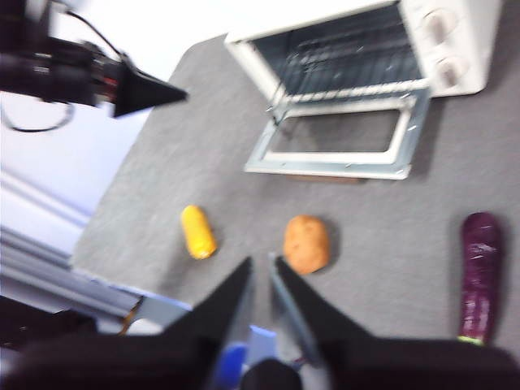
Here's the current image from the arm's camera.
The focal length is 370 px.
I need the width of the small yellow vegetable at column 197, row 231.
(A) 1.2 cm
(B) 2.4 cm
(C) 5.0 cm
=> C
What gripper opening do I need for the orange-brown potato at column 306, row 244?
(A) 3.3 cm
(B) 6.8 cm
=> B
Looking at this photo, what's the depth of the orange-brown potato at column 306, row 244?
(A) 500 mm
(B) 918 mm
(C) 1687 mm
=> A
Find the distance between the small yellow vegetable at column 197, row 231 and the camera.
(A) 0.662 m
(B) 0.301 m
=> A
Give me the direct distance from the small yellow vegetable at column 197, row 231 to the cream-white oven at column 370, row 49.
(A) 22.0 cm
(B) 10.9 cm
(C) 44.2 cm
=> C
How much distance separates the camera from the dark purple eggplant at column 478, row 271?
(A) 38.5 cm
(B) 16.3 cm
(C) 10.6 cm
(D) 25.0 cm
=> A
